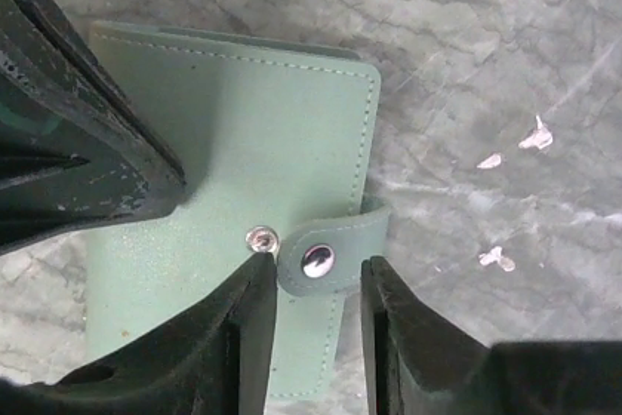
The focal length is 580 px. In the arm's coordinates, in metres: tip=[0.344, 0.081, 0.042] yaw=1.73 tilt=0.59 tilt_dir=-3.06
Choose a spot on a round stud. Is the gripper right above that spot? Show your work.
Round stud: pixel (320, 257)
Going straight down, the gripper lands at: (326, 244)
Offset right in the image ≈ -0.002 m
Offset up in the image ≈ -0.004 m
Image right, in the arm's axes = (cos(yaw), sin(yaw)) = (cos(1.73), sin(1.73)) = (-0.159, 0.987)
Image up, in the arm's axes = (-sin(yaw), cos(yaw)) = (-0.987, -0.159)
Move = offset right · image right + offset up · image up = -0.002 · (-0.159, 0.987) + (-0.004) · (-0.987, -0.159) = (0.004, -0.001) m
Target = tip + move = (0.344, 0.081) + (0.004, -0.001) = (0.348, 0.080) m
Length of the move = √(0.004² + (-0.001)²) = 0.004 m
Lined up (within 0.02 m)? 0.004 < 0.02, so yes
